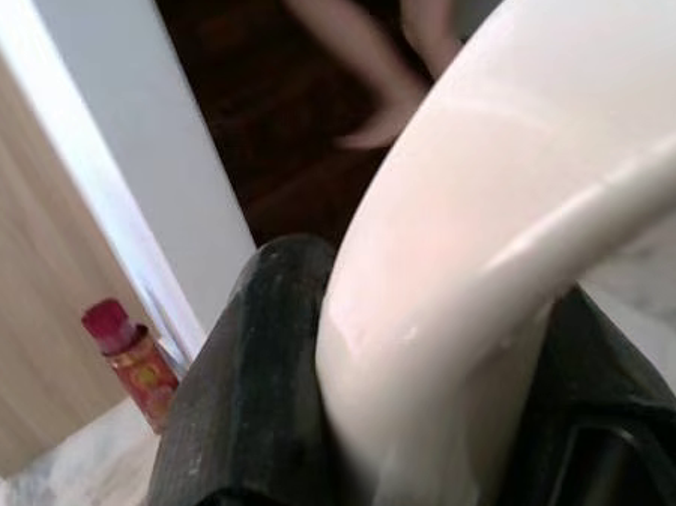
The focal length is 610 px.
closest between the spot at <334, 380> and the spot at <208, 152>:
The spot at <334, 380>.
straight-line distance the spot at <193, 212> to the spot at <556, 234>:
0.902 meters.
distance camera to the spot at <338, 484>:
0.062 meters.
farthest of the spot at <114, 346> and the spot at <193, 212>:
The spot at <114, 346>.
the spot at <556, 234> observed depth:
0.064 meters.
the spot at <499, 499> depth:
0.069 meters.
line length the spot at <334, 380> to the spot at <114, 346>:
1.182 meters.
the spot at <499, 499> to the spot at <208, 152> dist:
0.899 meters.
